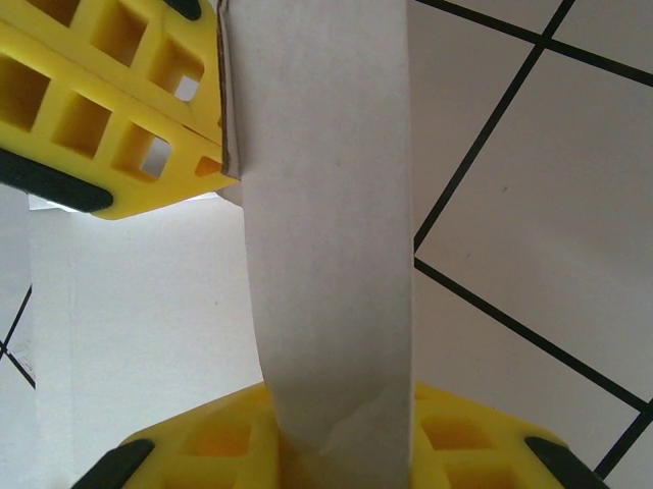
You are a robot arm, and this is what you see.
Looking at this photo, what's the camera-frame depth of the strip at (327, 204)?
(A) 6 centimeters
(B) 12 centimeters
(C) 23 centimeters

(A) 6 centimeters

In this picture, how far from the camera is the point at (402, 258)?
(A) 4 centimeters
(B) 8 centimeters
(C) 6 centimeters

(C) 6 centimeters

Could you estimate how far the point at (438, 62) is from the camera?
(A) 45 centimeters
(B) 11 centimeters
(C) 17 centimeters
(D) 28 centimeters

(C) 17 centimeters

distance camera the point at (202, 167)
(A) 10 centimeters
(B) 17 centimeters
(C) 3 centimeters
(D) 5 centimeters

(A) 10 centimeters

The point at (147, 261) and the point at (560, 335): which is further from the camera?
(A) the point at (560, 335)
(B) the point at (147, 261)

(B) the point at (147, 261)

